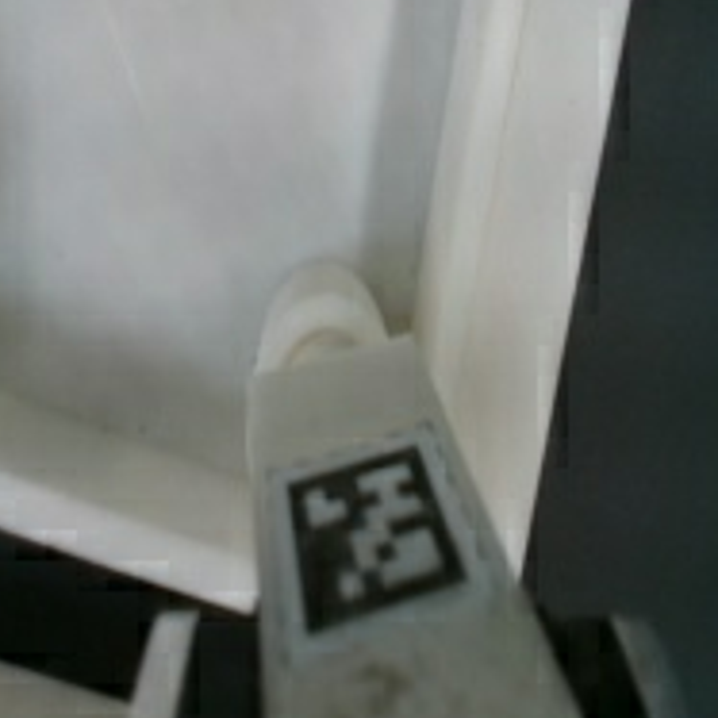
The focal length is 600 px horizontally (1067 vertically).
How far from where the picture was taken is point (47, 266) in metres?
0.141

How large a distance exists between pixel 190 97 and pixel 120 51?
0.63 inches

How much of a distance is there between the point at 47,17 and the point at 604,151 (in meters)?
0.133

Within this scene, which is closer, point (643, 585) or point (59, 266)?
point (59, 266)

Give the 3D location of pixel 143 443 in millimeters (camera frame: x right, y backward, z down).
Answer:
(-52, -148, 12)

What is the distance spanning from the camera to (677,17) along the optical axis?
0.151 m

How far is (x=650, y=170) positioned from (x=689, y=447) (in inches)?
1.77

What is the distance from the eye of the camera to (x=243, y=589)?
0.135 meters

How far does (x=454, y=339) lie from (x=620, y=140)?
60 mm

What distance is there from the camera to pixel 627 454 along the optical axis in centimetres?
16.5

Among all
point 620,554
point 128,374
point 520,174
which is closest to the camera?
point 520,174

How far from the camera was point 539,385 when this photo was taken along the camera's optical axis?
132mm

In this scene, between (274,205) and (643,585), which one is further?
(643,585)

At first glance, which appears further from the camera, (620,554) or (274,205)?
(620,554)

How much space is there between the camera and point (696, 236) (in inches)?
6.26

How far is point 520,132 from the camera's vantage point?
0.124 m

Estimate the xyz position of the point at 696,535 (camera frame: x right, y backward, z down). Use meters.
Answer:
(0.094, -0.171, 0.028)

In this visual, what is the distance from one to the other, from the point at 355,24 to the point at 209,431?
0.216 ft

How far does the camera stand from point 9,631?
0.500 ft

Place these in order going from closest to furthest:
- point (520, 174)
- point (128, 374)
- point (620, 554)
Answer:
1. point (520, 174)
2. point (128, 374)
3. point (620, 554)

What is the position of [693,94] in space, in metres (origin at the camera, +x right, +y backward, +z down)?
(0.085, -0.154, -0.038)

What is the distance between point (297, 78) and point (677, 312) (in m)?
0.105

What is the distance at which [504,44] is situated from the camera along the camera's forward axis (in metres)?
0.120
